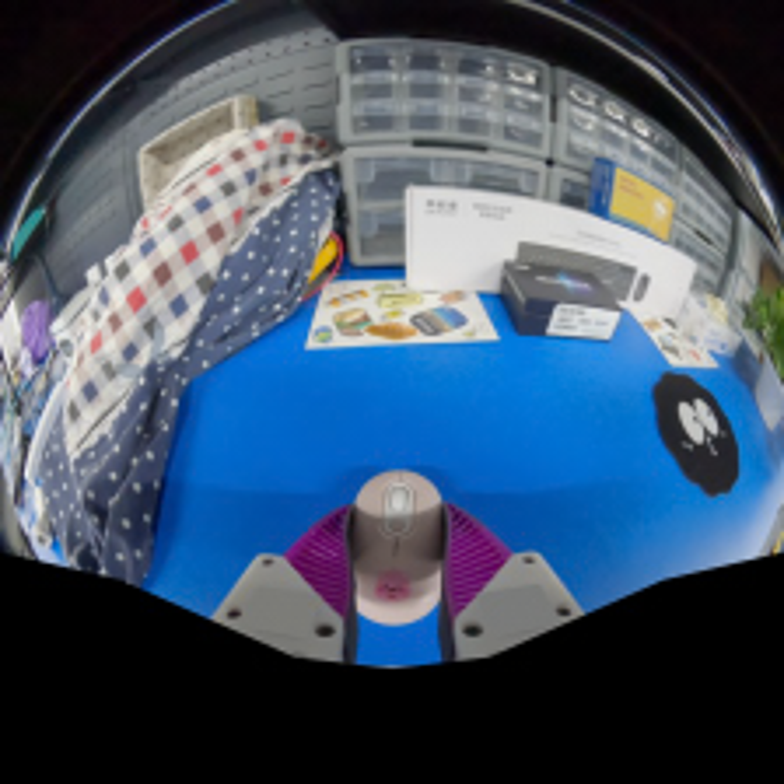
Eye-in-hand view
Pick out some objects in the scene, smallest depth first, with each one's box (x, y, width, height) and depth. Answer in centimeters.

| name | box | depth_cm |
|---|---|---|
| black box | [500, 262, 120, 78] | 29.6 |
| clear plastic drawer cabinet | [546, 164, 46, 46] | 31.2 |
| clear plastic drawer cabinet | [340, 147, 206, 119] | 33.7 |
| white box | [406, 186, 290, 132] | 34.0 |
| sticker sheet | [308, 280, 189, 70] | 36.7 |

